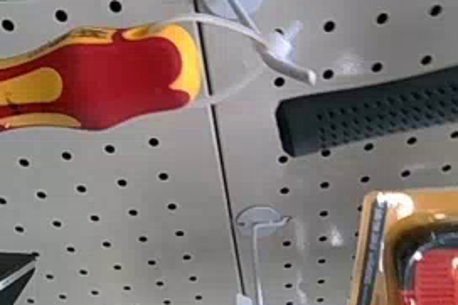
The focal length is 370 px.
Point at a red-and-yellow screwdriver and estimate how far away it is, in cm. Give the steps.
Pixel: (91, 81)
Opposite edges: (46, 44), (55, 127)
Apparent span = sqrt((55 - 46)^2 + (127 - 44)^2) = 83 px
Actual span ≈ 2.6 cm
Depth = focal length * actual span / apparent span = 370 * 2.6 / 83 = 11.6 cm
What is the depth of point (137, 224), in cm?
27.5
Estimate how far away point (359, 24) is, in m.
0.200
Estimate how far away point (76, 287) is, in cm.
31.1
